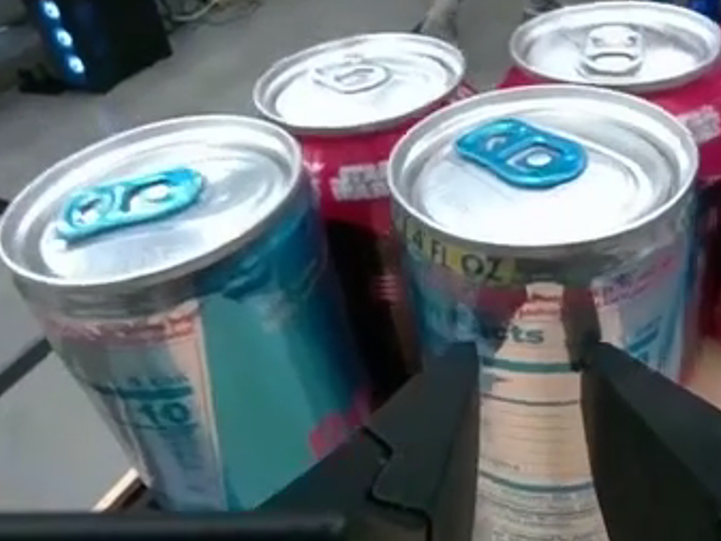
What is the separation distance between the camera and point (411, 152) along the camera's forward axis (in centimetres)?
13.0

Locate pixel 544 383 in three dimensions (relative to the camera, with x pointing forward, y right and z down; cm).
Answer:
(12.4, 3.4, 2.1)

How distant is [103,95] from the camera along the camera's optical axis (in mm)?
2792

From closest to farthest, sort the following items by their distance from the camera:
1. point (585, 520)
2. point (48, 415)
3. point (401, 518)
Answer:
point (401, 518), point (585, 520), point (48, 415)

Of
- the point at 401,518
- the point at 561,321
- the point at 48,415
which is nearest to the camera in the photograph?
the point at 401,518

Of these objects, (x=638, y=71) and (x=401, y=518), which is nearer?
(x=401, y=518)

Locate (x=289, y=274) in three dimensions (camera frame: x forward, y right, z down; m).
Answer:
(0.127, -0.012, 0.001)

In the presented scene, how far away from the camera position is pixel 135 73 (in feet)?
9.329

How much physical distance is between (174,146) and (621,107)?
8.6 centimetres

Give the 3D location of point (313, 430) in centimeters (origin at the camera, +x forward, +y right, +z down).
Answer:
(14.7, -0.9, 3.3)

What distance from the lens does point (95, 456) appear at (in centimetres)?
147.7

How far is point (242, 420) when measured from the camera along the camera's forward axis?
13.8 cm

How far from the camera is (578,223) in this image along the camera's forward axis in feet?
0.353

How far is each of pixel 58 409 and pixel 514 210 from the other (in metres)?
1.662

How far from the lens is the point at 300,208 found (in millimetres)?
125

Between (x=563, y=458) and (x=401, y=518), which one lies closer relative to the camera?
(x=401, y=518)

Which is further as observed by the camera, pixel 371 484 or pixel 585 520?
pixel 585 520

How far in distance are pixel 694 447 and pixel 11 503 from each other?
5.171 feet

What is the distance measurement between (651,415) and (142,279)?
0.258 ft

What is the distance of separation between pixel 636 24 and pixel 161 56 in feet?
9.799

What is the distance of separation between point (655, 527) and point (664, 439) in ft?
0.035

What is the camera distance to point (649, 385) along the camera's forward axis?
0.083 m

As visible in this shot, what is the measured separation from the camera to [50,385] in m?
1.677
